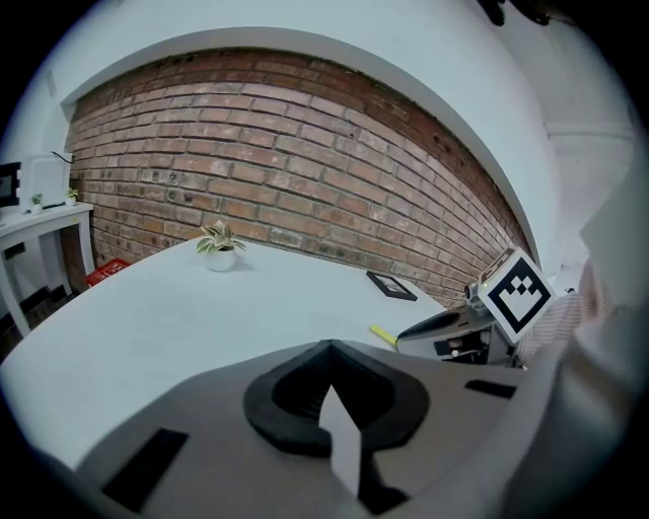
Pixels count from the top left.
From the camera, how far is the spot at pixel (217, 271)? ~9.8 inches
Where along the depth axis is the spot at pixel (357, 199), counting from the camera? ~19.3 inches
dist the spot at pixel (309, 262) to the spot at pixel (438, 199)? ~23.5 inches
